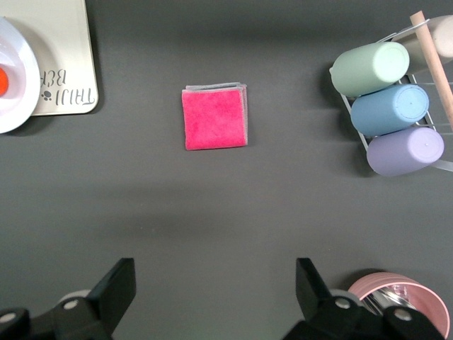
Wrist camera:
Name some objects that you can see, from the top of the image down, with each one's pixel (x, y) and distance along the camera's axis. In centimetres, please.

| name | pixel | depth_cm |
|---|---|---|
| beige tray | [56, 32] | 51.4 |
| white plate | [18, 59] | 52.5 |
| green cup | [373, 67] | 37.1 |
| orange object | [3, 77] | 52.0 |
| blue cup | [393, 108] | 38.4 |
| pink cloth | [215, 116] | 51.5 |
| purple cup | [410, 149] | 38.7 |
| pink cup | [425, 300] | 52.7 |
| metal utensil | [376, 302] | 53.8 |

